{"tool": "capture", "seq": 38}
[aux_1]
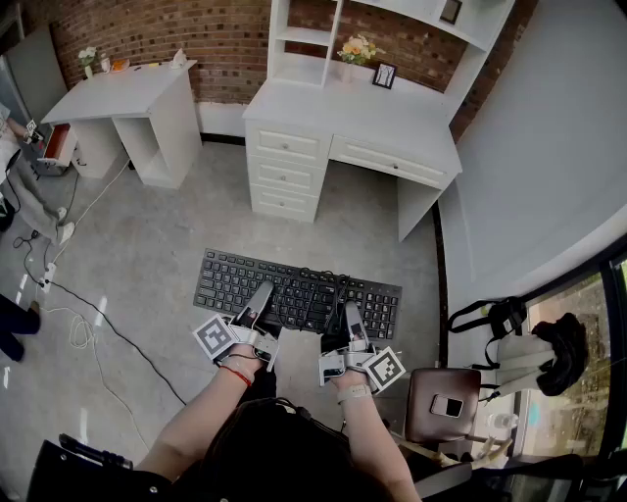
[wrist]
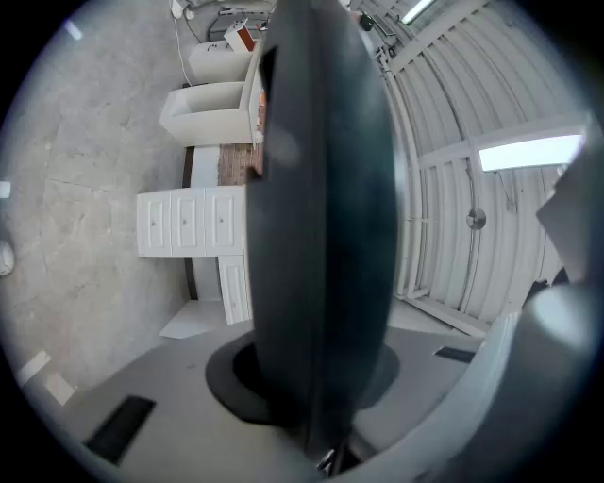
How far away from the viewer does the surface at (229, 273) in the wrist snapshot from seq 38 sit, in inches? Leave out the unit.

29.0

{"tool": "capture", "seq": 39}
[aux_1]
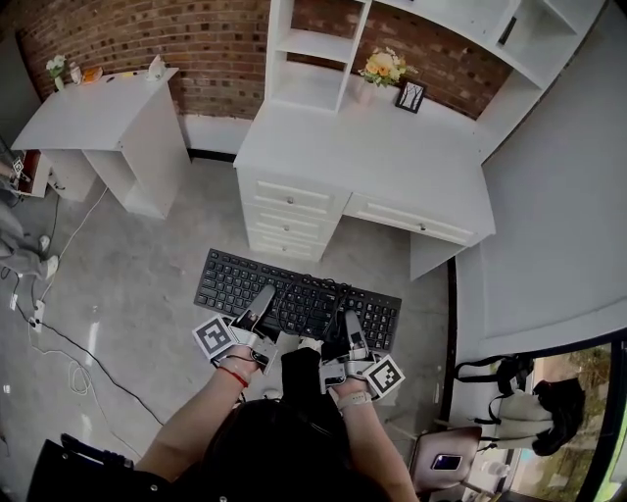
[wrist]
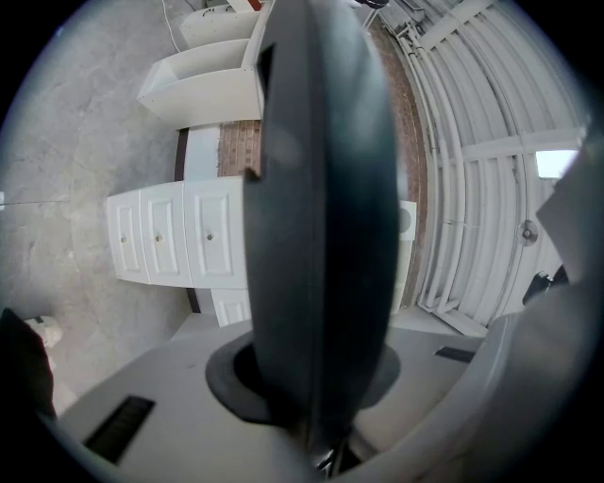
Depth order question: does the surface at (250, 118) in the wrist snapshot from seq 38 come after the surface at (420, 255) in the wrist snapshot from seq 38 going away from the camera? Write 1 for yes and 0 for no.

0

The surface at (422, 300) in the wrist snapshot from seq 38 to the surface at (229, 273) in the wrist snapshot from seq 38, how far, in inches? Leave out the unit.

82.1

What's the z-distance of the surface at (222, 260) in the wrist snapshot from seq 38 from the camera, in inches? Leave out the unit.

28.3

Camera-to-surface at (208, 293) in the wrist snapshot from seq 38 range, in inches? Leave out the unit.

50.0

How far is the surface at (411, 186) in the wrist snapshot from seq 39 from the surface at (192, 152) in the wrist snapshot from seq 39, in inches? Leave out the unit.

80.0

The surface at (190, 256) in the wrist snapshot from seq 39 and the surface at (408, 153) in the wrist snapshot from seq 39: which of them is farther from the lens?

surface at (408, 153) in the wrist snapshot from seq 39

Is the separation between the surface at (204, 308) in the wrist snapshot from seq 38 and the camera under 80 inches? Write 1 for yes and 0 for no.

1

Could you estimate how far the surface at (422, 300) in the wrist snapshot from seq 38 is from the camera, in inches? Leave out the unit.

54.5

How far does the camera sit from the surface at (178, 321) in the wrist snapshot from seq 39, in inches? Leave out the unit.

34.0

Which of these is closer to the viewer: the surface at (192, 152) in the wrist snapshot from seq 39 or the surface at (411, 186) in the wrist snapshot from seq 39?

surface at (192, 152) in the wrist snapshot from seq 39

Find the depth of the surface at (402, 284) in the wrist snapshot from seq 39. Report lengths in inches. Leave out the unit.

41.3

